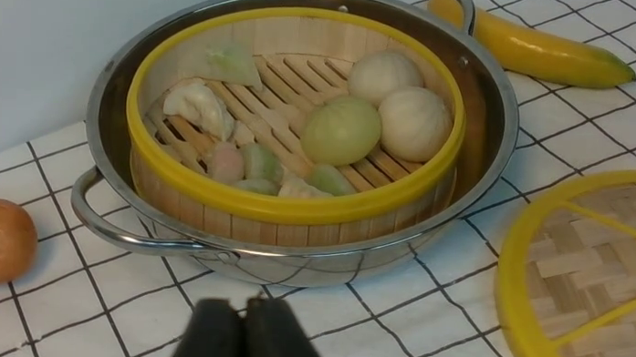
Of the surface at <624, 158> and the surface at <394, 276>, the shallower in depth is the surface at <394, 276>.
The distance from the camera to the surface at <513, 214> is 57 cm.
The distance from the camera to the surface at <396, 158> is 54 cm.
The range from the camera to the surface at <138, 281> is 50 cm.
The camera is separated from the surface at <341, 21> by 60 cm.
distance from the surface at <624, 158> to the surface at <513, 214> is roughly 10 cm
